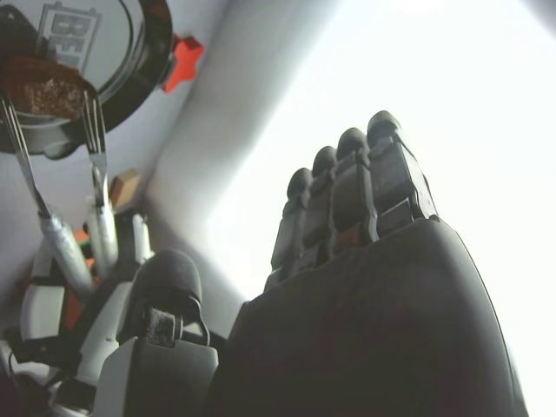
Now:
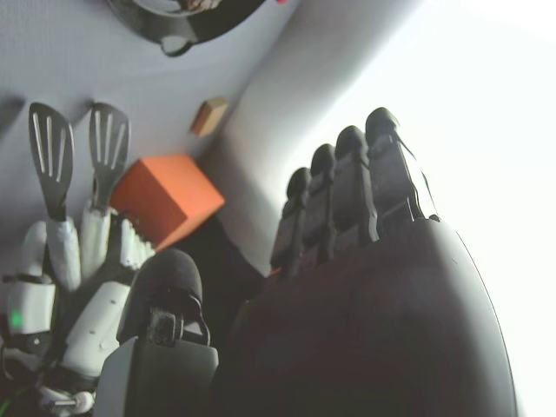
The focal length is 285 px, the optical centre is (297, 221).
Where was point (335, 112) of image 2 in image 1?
[244, 171]
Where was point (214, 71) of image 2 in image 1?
[117, 152]
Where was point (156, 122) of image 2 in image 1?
[65, 204]
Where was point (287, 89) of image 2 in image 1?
[197, 154]
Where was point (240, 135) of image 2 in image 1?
[162, 196]
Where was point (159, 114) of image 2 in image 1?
[65, 197]
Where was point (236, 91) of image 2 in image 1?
[149, 161]
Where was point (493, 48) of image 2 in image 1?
[359, 111]
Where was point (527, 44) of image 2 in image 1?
[385, 106]
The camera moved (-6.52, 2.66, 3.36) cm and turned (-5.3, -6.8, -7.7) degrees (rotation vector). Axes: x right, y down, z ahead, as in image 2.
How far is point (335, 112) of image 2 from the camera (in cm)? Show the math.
Match in image 1: (244, 171)
Lens distortion: small
Without the rotation = (244, 171) rotated by (5.3, 6.8, 7.7) degrees = (287, 140)
Shift in x = 287 − 335 = -48 px
Pixels from centre = 287 − 297 = -10 px
Depth = (focal length × move right − pixels from centre × move ahead) / shift = (285 × (-6.52) − (-10) × 3.36) / (-48) = (-1858.2 − (-33.6)) / (-48) = -1824.6 / (-48) = 38.0 cm
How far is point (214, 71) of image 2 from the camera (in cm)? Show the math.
Match in image 1: (117, 152)
Lens distortion: small
Without the rotation = (117, 152) rotated by (5.3, 6.8, 7.7) degrees = (169, 108)
Shift in x = 169 − 214 = -45 px
Pixels from centre = 169 − 297 = -128 px
Depth = (focal length × move right − pixels from centre × move ahead) / shift = (285 × (-6.52) − (-128) × 3.36) / (-45) = (-1858.2 − (-430.08)) / (-45) = -1428.12 / (-45) = 31.7 cm
